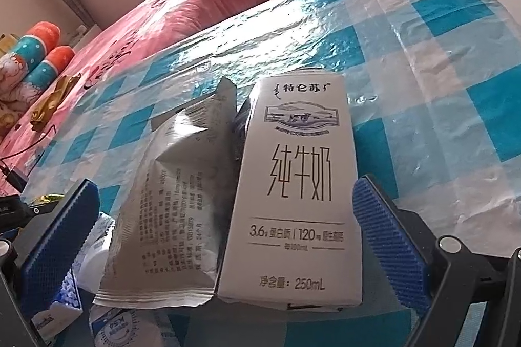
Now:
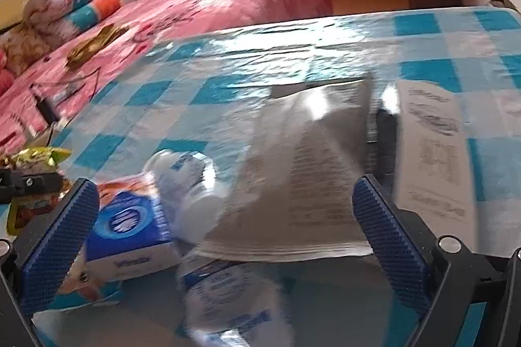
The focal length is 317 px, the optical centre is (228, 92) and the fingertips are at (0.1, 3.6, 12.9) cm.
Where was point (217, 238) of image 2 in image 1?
[105, 287]
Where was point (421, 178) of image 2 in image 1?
[272, 205]
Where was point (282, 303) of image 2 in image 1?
[167, 346]
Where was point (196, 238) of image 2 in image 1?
[95, 288]
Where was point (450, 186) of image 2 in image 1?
[317, 204]
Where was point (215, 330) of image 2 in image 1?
out of view
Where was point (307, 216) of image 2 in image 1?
[155, 263]
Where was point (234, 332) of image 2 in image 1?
out of view
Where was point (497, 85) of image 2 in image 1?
[409, 40]
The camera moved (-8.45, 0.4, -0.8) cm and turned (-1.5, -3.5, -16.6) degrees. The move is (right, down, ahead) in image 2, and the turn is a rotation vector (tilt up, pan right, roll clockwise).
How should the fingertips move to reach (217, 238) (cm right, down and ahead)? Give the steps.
In image 1: (105, 287)
Lens distortion: too large to triangulate
Depth by eye: about 17.0 cm
Right of the camera: about -0.6 cm
Down from the camera: about 8.5 cm
From the fingertips = (right, down, depth) - fingertips = (-0.6, 8.5, 17.0) - (0.1, 3.6, 12.9) = (-0.7, 4.9, 4.1) cm
Between the fingers? no
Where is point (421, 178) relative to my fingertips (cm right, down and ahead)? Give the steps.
In image 1: (272, 205)
Lens distortion: too large to triangulate
Depth by eye: about 13.0 cm
Right of the camera: about 9.5 cm
Down from the camera: about 4.2 cm
From the fingertips = (right, down, depth) - fingertips = (9.5, 4.2, 13.0) - (0.1, 3.6, 12.9) = (9.4, 0.6, 0.1) cm
Between the fingers? no
